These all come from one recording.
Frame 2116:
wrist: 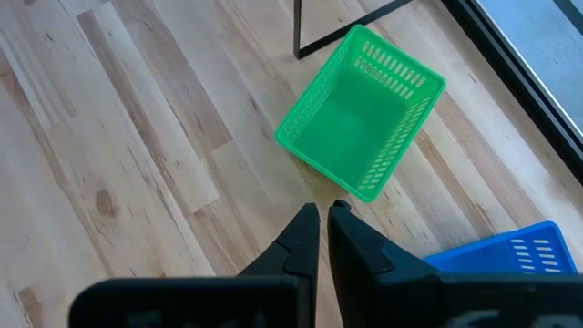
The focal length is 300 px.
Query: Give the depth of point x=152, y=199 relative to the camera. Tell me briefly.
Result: In camera coordinates, point x=152, y=199 has a depth of 31.9 centimeters.
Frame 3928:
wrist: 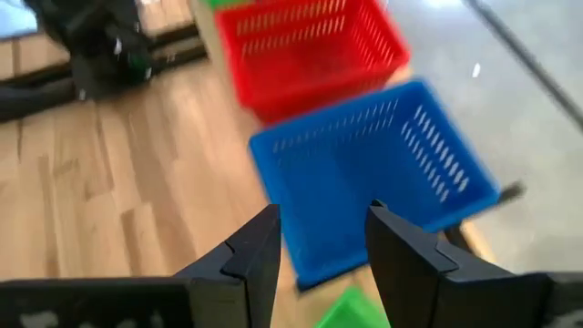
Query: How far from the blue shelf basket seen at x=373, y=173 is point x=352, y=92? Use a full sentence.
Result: The distance from point x=352, y=92 to the blue shelf basket seen at x=373, y=173 is 9.2 centimeters.
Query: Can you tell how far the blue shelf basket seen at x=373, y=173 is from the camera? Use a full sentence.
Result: The depth at the blue shelf basket seen at x=373, y=173 is 27.8 centimeters.
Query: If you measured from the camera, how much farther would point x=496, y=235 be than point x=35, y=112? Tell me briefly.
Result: The range offset of point x=496, y=235 beyond point x=35, y=112 is 75.6 centimeters.
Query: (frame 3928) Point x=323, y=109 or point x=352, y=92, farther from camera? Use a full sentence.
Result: Between point x=323, y=109 and point x=352, y=92, the greater distance from the camera belongs to point x=352, y=92.
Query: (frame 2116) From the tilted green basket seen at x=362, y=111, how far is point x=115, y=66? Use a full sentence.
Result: As the crow flies, the tilted green basket seen at x=362, y=111 to point x=115, y=66 is 29.6 centimeters.
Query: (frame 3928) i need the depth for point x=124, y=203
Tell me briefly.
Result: Point x=124, y=203 has a depth from the camera of 42.8 centimeters.
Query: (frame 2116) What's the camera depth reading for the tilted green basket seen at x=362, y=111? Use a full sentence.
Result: Measured from the camera, the tilted green basket seen at x=362, y=111 is 34.9 centimeters away.
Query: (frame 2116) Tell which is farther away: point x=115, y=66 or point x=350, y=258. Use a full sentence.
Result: Seen from the camera, of point x=115, y=66 and point x=350, y=258 the further one is point x=115, y=66.
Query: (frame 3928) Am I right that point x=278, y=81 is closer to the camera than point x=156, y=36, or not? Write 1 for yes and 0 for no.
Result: 1
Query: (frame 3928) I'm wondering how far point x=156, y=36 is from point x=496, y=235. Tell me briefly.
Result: The distance separating point x=496, y=235 and point x=156, y=36 is roughly 141.1 centimeters.
